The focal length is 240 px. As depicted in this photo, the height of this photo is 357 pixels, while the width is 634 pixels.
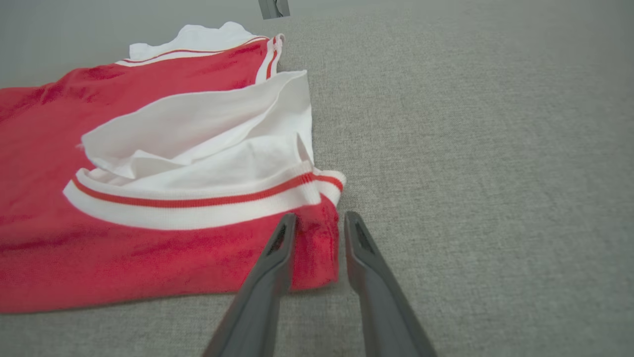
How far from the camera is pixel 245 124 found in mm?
147

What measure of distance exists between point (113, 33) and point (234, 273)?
807mm

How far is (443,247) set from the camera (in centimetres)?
10.8

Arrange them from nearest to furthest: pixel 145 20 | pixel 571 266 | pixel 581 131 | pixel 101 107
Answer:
pixel 571 266 < pixel 581 131 < pixel 101 107 < pixel 145 20

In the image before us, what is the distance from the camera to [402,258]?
4.22 inches

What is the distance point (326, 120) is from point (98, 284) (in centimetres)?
15.0

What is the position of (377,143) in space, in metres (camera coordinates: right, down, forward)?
(0.035, -0.032, 0.143)

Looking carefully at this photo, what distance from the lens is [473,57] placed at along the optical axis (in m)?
0.190

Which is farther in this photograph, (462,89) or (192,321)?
(462,89)

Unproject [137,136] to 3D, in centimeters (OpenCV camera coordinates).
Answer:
(-10.2, -3.5, 13.7)

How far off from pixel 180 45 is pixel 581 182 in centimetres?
33.0

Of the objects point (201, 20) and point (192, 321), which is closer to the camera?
point (192, 321)

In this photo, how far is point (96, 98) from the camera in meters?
0.199

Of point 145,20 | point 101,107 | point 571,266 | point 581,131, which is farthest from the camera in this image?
point 145,20

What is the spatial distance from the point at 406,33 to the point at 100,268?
0.290 meters

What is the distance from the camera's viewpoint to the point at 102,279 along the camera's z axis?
0.112m

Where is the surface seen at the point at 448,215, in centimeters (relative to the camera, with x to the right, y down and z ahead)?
(6.2, 0.9, 11.5)

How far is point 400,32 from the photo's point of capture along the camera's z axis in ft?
0.756

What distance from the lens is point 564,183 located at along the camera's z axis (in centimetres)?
11.8

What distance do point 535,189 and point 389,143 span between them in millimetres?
76

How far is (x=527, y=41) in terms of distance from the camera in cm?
20.3

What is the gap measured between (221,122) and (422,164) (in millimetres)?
118
